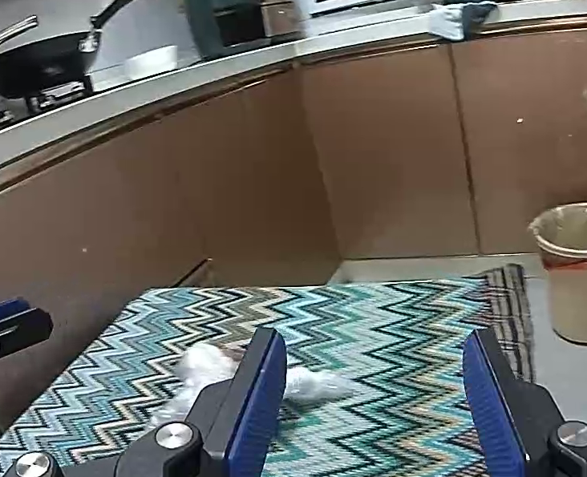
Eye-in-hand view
Pixel x=264, y=163 closer than 0.9 m to the lens? Nope.
Of the two, pixel x=261, y=357 and pixel x=477, y=131, which one is farther back? That would be pixel x=477, y=131.
Camera distance of pixel x=257, y=155? That's 1.23 m.
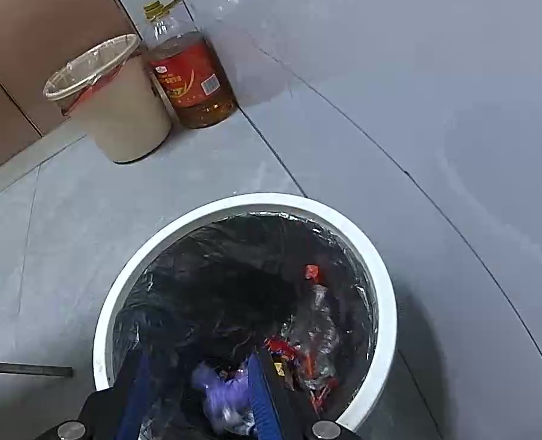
Pixel x=144, y=274 closer than 0.2 m to the lens? Nope.
Of the two, pixel x=234, y=291 and pixel x=433, y=240, which one is farther back? That would be pixel x=234, y=291.
Camera distance of pixel x=446, y=288? That's 0.29 m.
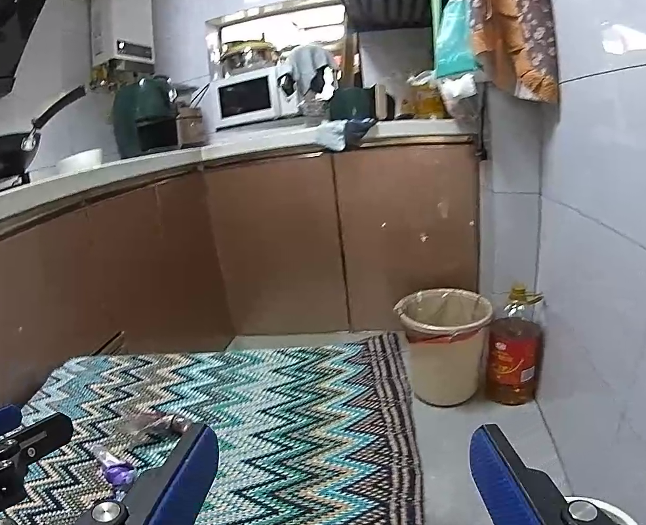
Pixel x=65, y=48 closer than 2 m to the lens? Yep.
Of the two, pixel x=139, y=293 and pixel x=286, y=81, which one is farther back? That would be pixel x=286, y=81.
Camera distance of pixel x=610, y=115? That's 0.56 m.
